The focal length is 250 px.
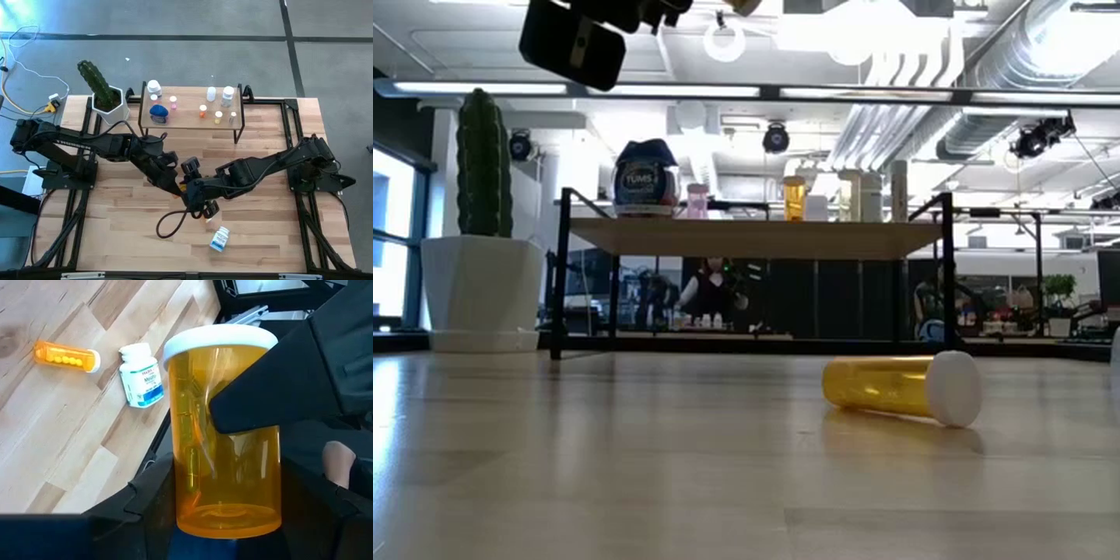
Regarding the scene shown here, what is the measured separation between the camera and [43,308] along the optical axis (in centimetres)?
26.9

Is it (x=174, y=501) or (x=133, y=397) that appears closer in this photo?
(x=174, y=501)

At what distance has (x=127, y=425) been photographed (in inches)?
15.39

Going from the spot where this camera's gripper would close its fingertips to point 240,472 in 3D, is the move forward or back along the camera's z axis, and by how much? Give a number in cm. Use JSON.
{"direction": "back", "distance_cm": 2.3}

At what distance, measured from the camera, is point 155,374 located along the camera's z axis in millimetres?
367

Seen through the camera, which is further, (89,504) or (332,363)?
(89,504)

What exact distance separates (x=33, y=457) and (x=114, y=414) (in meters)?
0.114

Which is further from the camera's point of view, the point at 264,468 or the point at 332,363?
the point at 264,468

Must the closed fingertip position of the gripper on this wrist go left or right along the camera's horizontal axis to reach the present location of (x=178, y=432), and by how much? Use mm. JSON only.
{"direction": "left", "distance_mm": 22}

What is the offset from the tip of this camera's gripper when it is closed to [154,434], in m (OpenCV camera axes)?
(-0.074, 0.005, 0.337)

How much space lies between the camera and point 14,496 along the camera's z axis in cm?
27.1

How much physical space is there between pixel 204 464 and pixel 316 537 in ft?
0.132

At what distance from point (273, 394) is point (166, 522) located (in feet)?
0.173

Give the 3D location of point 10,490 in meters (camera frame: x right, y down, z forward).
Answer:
(-0.178, 0.071, 0.267)

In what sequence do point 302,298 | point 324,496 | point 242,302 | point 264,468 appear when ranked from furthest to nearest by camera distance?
1. point 242,302
2. point 302,298
3. point 264,468
4. point 324,496

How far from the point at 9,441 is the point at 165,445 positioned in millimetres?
259

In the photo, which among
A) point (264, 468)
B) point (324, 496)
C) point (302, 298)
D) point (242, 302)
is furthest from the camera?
point (242, 302)

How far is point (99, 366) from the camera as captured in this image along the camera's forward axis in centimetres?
33.5

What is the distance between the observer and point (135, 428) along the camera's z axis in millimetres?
406

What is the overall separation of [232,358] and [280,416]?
0.091ft

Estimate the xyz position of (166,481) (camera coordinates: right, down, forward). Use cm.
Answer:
(-0.6, 1.9, 7.9)

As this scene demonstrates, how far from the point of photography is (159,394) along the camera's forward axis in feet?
1.246

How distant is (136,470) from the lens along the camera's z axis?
420mm

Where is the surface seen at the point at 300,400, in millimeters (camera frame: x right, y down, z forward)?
(34, -6, 73)

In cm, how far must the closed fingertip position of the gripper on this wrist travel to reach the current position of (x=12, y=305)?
26.1

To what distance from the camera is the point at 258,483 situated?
0.085m

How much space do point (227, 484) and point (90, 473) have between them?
0.301 meters
